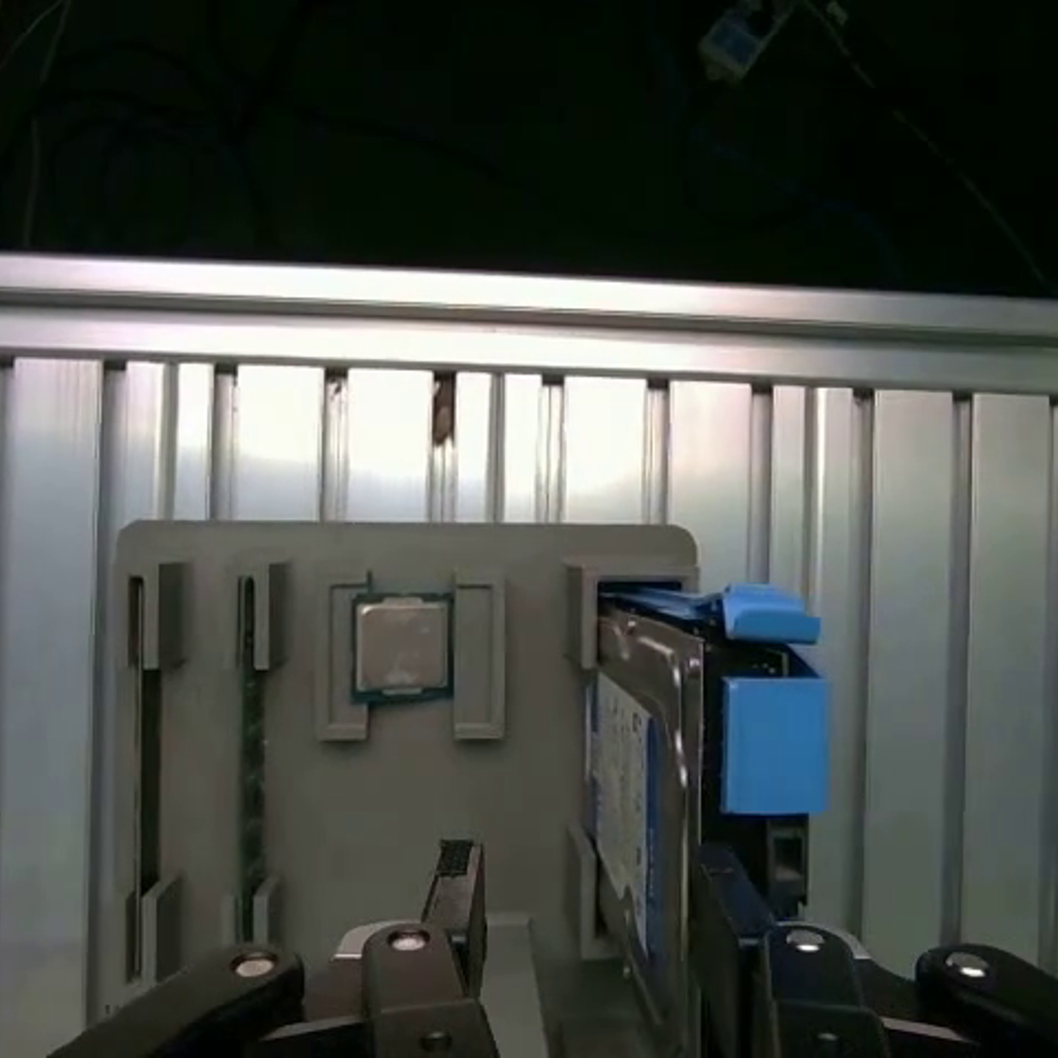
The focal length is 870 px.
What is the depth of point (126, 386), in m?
0.315
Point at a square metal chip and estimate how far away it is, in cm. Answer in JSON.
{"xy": [400, 629], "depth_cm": 30.4}
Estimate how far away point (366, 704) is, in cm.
30.6
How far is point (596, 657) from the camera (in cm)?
28.1
